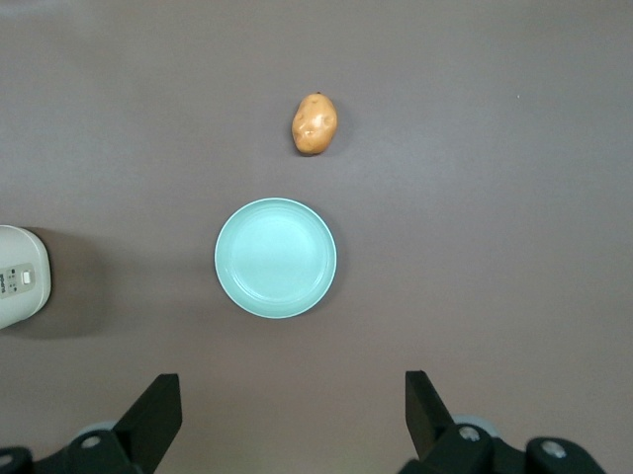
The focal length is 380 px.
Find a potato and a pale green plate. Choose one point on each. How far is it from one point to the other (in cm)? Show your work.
Potato: at (315, 123), depth ≈ 57.5 cm
Pale green plate: at (276, 257), depth ≈ 63.6 cm
Difference across the image ≈ 21.5 cm
Depth difference = 63.6 − 57.5 = 6.1 cm
Straight-line distance = √(difference across the image² + depth difference²) = √(21.5² + 6.1²) = 22.3 cm
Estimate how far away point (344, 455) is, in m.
0.676
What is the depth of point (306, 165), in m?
0.630
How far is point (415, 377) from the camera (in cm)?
13.1
